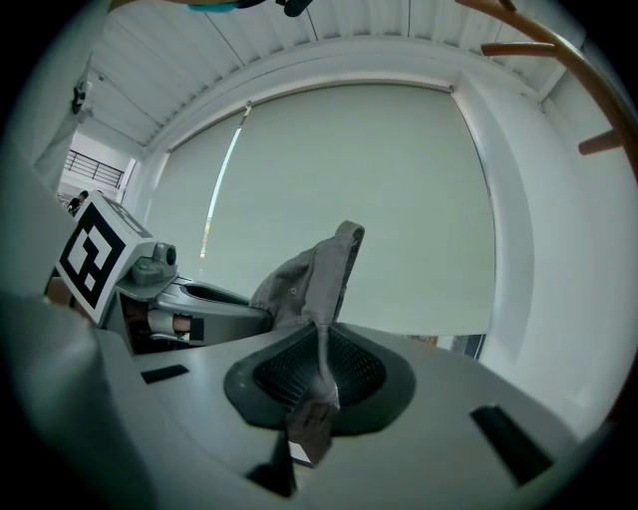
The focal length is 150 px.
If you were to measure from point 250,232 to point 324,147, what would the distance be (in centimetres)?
66.1

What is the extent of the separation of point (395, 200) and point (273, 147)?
846mm

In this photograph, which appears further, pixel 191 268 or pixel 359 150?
pixel 191 268

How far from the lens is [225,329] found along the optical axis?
3.76 inches

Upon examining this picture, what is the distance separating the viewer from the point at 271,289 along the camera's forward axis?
0.450ft

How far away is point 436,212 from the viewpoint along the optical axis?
60.9cm

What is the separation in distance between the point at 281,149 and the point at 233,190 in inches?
16.80

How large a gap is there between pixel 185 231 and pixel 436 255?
5.690 feet

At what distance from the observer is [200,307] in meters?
0.089

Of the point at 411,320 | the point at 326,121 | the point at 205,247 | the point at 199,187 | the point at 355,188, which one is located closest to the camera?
the point at 411,320

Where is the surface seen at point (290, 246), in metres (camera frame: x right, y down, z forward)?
(-0.152, -0.026, 0.757)

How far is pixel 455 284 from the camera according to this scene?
1.808ft

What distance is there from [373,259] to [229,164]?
1225 millimetres

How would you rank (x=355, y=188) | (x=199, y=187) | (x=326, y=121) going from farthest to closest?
(x=199, y=187)
(x=326, y=121)
(x=355, y=188)

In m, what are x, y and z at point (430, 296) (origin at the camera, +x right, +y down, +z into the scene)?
(0.492, 0.201, 0.575)

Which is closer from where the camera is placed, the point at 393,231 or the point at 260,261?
the point at 393,231

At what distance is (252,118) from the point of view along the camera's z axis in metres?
1.010

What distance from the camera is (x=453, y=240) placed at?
0.575 meters

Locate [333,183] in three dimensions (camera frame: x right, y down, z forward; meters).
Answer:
(0.067, -0.353, 0.743)

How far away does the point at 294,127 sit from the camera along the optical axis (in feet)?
2.835

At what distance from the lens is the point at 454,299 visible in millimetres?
543

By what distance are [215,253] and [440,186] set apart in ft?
4.519

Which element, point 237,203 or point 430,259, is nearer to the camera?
point 430,259
